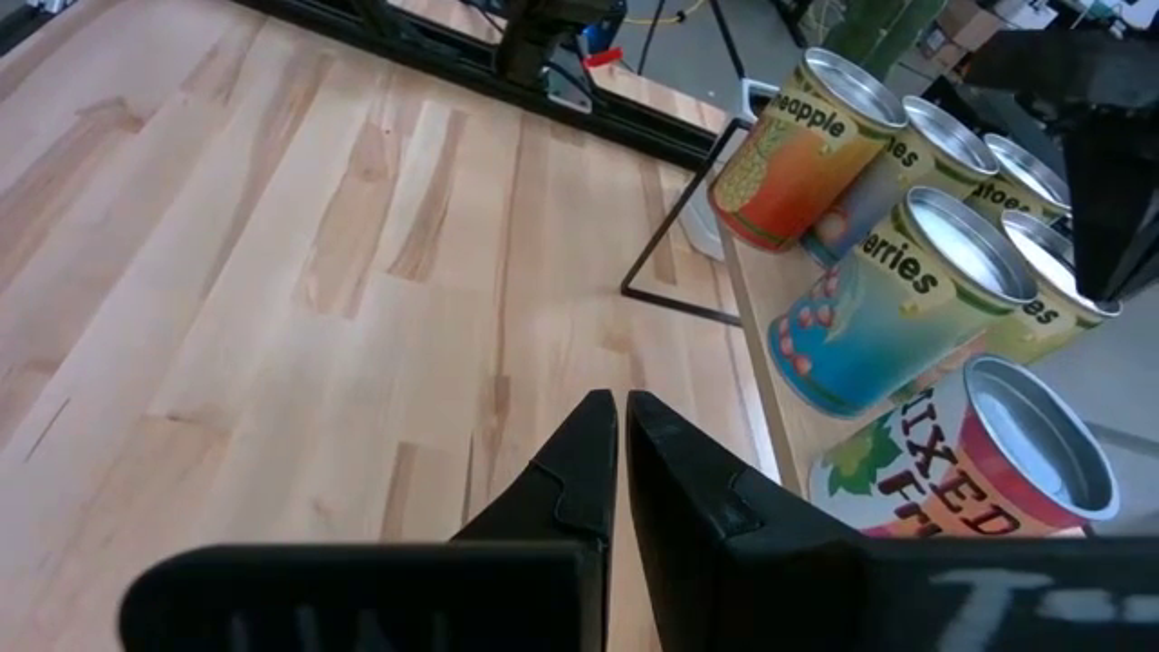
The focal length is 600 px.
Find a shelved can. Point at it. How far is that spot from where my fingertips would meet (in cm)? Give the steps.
Where the fingertips would meet: pixel (634, 426), depth ≈ 10.9 cm
Shelved can: pixel (931, 279), depth ≈ 23.8 cm
Ahead = object depth - fingertip depth = 23.8 - 10.9 = 12.9 cm
Right of the fingertips ≈ 13.3 cm
Down from the fingertips ≈ -3.7 cm
Total distance = √(ahead² + right² + down²) = √(12.9² + 13.3² + (-3.7)²) = 18.9 cm
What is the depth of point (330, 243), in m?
0.425
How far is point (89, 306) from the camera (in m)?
0.329
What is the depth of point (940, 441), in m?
0.206
